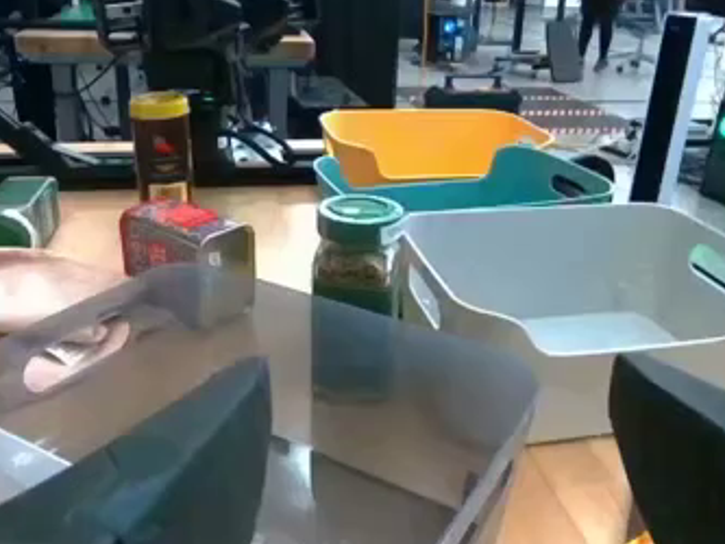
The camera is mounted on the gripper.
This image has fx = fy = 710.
Range to the point at <123, 323>? Report lengths in millimeters.
~341 mm
Range to the point at <318, 223>? Report lengths in millimeters.
~356 mm
Range to the point at <114, 460>? Report lengths in millimeters.
~72 mm
